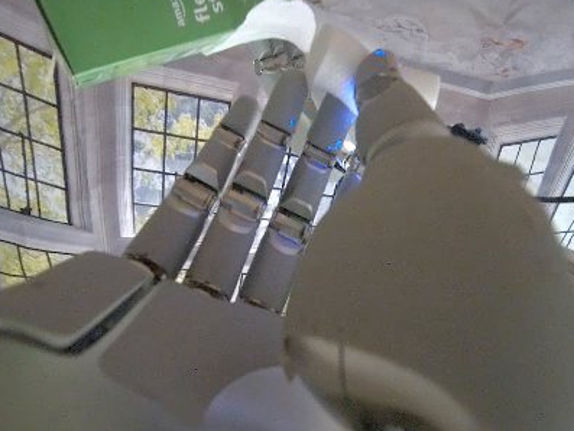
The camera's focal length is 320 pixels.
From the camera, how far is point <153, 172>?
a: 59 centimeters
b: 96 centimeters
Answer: a
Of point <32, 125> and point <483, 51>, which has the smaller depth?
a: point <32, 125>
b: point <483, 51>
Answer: a
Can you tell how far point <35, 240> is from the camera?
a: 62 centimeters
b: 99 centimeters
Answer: a
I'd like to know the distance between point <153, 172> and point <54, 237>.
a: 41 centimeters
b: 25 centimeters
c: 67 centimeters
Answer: b
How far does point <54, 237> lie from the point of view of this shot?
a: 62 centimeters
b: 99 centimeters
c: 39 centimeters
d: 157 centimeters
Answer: a
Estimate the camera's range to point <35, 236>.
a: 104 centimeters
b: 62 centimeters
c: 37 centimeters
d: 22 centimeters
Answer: b
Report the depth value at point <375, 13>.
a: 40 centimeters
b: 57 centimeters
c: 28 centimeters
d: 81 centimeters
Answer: b
